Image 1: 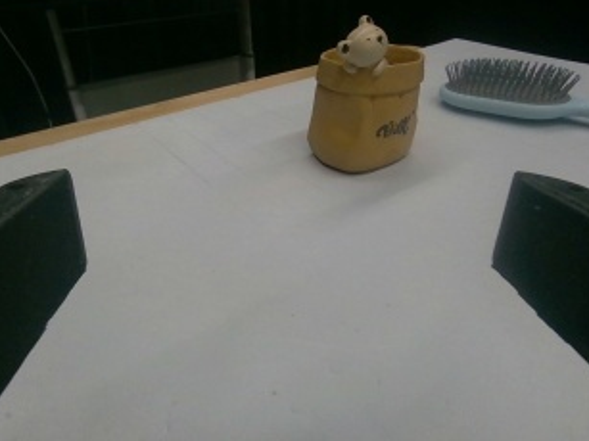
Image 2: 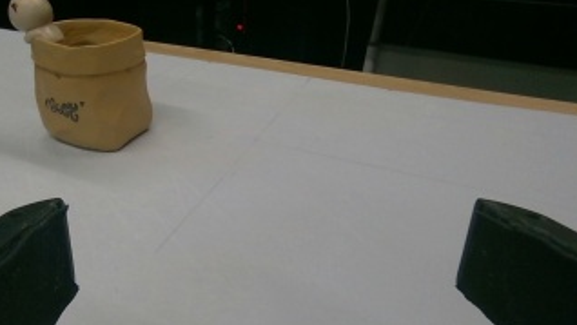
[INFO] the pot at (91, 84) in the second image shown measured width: 3 inches
